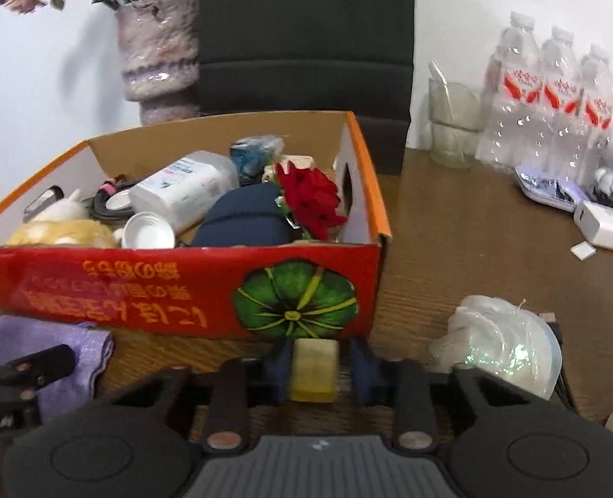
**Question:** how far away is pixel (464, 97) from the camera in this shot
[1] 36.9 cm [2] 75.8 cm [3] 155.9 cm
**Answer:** [1] 36.9 cm

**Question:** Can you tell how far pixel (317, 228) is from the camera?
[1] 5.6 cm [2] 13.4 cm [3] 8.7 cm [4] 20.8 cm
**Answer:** [4] 20.8 cm

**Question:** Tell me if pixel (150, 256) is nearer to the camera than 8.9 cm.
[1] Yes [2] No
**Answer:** [2] No

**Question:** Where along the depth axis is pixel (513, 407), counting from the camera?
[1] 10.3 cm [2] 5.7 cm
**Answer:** [2] 5.7 cm

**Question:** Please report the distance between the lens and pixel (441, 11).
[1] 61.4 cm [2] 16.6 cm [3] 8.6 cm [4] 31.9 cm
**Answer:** [4] 31.9 cm

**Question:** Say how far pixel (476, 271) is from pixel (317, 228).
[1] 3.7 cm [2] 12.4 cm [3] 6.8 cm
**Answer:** [2] 12.4 cm

